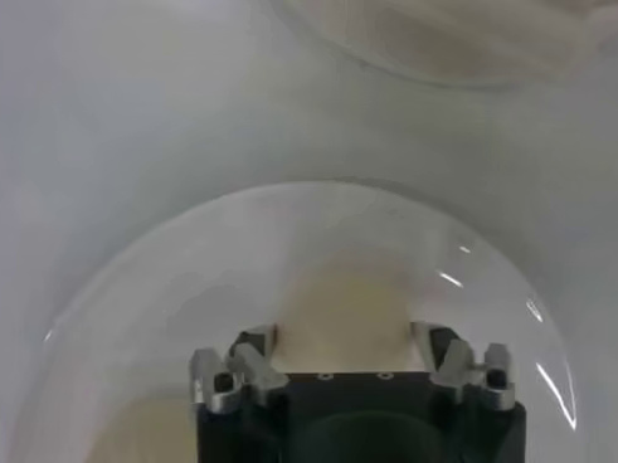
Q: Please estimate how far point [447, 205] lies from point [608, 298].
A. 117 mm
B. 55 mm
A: A.
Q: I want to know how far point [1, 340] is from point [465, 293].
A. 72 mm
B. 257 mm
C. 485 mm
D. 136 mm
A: B.
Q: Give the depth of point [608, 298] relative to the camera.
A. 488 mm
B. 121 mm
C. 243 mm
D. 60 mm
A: C.
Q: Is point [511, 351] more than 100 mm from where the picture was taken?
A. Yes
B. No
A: A.
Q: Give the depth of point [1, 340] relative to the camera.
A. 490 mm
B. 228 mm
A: B.
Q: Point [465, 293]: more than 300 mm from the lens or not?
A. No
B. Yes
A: A.
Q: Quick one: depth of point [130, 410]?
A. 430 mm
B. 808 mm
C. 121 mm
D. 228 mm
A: D.
